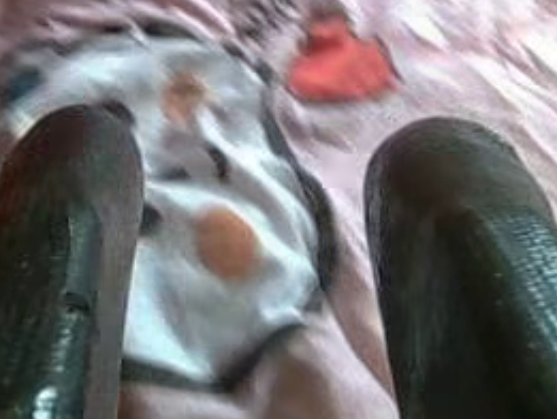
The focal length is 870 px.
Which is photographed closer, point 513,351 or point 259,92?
point 513,351

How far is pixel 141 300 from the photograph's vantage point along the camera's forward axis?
28.9 centimetres

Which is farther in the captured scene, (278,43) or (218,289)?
(278,43)

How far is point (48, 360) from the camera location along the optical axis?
0.198 feet

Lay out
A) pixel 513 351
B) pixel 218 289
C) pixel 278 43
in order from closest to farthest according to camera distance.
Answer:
pixel 513 351 → pixel 218 289 → pixel 278 43

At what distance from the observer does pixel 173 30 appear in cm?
36.9

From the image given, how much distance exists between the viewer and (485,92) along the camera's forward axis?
1.249 feet

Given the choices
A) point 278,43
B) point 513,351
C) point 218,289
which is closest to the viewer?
point 513,351

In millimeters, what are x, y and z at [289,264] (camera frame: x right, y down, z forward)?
(3, 19, 309)

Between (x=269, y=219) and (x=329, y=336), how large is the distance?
0.162 ft

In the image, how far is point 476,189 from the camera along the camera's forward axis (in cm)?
8.0

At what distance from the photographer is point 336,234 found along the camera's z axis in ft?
1.063

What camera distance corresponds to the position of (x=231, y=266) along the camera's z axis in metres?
0.303

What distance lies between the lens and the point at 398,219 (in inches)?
3.58

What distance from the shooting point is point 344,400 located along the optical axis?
28.4cm

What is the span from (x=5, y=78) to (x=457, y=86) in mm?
194

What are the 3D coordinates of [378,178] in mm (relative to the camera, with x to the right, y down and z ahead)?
(11, -4, 99)

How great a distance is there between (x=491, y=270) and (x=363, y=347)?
0.231 m

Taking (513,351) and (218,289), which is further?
(218,289)

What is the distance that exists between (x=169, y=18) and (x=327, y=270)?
5.41 inches

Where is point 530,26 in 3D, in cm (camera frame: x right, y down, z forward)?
(11.9, -8.7, 41.6)

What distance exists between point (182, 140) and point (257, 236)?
0.167ft

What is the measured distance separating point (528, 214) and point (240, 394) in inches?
8.57
